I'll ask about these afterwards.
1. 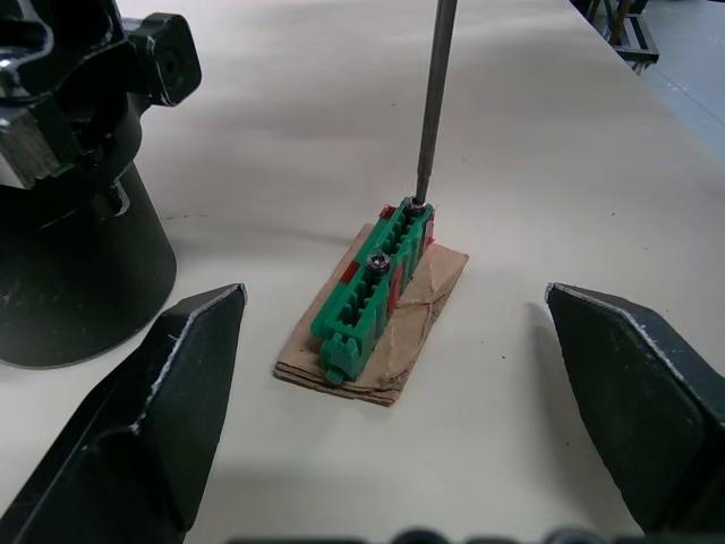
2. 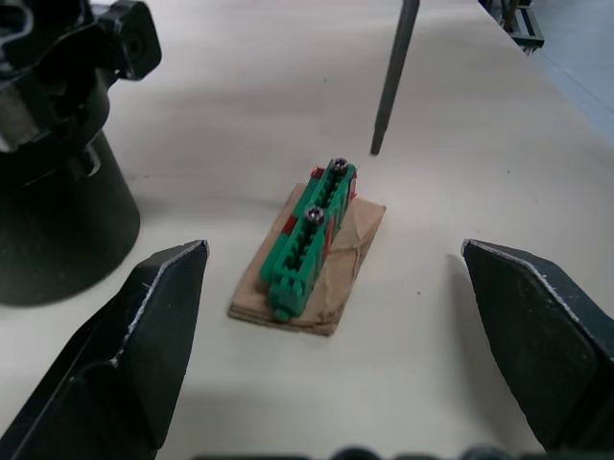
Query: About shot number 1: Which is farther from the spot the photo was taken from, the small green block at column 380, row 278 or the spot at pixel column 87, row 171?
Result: the small green block at column 380, row 278
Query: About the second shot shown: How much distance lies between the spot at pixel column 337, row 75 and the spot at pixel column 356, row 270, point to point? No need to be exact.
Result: roughly 11 cm
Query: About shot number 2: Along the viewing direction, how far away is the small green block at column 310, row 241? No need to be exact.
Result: roughly 10 cm
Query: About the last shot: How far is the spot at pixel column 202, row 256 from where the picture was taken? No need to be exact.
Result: roughly 10 cm
